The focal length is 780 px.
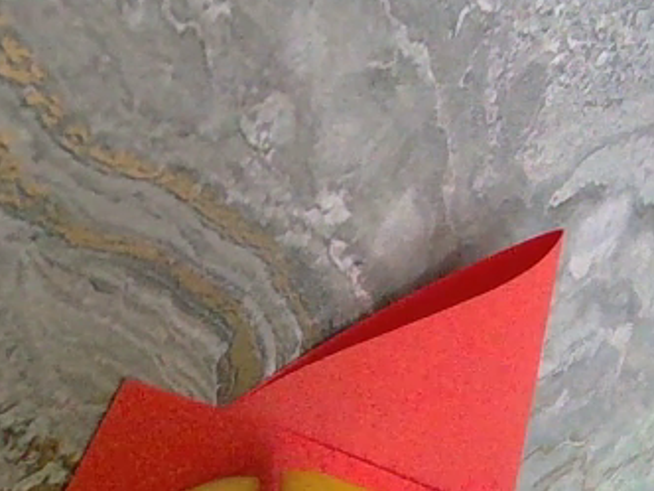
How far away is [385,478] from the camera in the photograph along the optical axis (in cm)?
11.1

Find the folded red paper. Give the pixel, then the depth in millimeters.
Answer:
(438, 381), 113 millimeters

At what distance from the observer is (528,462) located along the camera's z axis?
0.167m

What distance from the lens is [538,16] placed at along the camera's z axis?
10.7 cm

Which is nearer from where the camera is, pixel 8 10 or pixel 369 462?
pixel 8 10

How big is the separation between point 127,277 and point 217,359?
0.017 m

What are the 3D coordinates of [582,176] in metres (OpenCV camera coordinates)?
(0.043, -0.012, 0.136)

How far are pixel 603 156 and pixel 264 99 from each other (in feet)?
0.283

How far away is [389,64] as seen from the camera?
0.281 ft

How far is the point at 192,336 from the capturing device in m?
0.076

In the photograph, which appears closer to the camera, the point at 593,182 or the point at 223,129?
the point at 223,129

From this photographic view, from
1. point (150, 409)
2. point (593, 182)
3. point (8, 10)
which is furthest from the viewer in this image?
point (593, 182)

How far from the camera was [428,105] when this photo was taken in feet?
0.309

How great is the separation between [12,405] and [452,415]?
73 millimetres

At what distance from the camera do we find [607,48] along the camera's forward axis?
12.6 cm

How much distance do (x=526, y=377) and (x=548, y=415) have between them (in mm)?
38

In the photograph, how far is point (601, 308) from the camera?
16.7 cm

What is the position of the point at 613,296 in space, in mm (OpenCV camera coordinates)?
(60, 11, 171)
